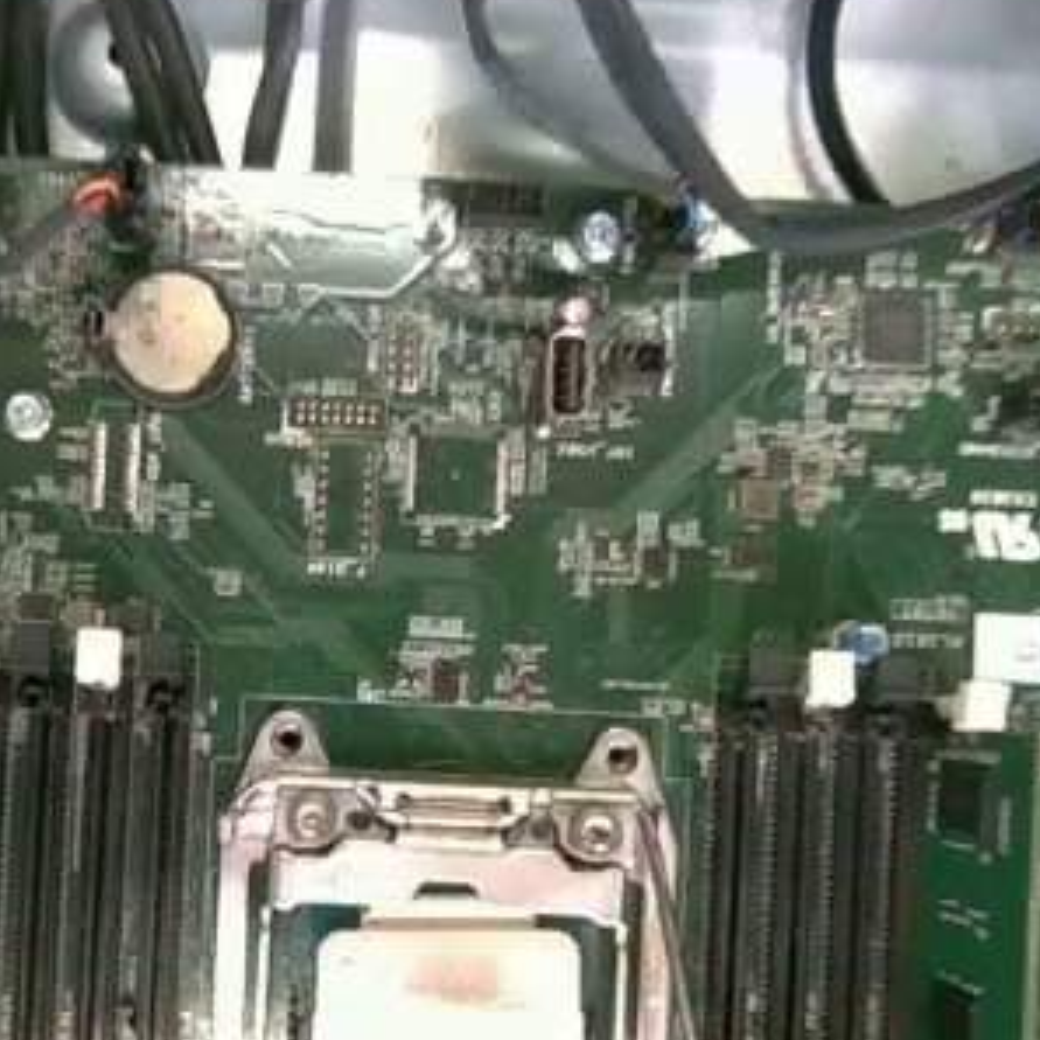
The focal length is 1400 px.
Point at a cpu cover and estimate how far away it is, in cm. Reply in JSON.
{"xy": [442, 821], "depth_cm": 22.7}
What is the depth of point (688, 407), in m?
0.235
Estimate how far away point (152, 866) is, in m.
0.228
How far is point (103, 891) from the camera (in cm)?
22.9
